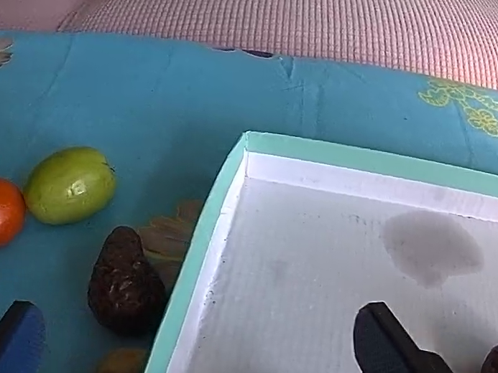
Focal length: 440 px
Estimate how far from the lens the tray is.
219 mm.
how wide would u say the shiny green fruit at (72, 185) is
48 mm.
